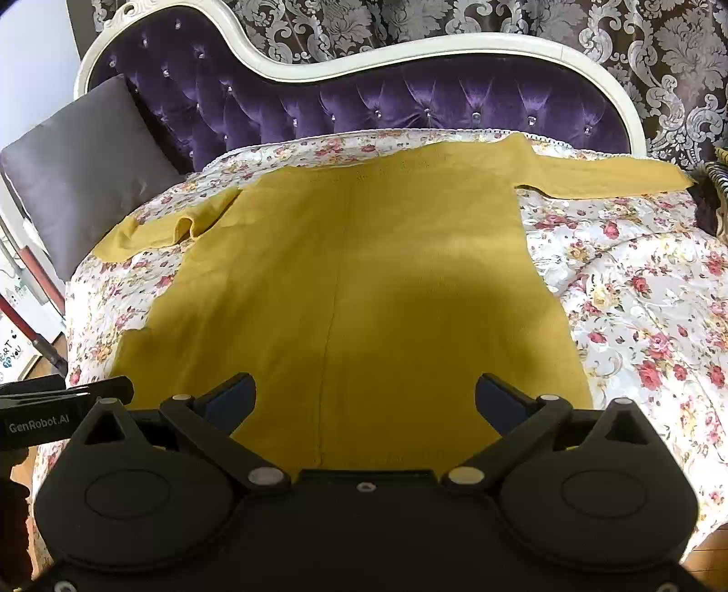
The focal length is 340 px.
**Taking 40cm as the threshold, is the surface at 450,246 beyond it from the camera? (yes/no)**
no

**Taking 13cm as the threshold, is the surface at 539,233 beyond it from the camera? (yes/no)**
yes

**Taking 70cm as the threshold, is the surface at 296,216 beyond it from the camera? (yes/no)**
no

**Taking 60cm as the threshold, is the surface at 123,318 beyond it from the camera? (yes/no)**
no

**Taking 10cm as the threshold, is the surface at 251,291 beyond it from the camera? (yes/no)**
yes

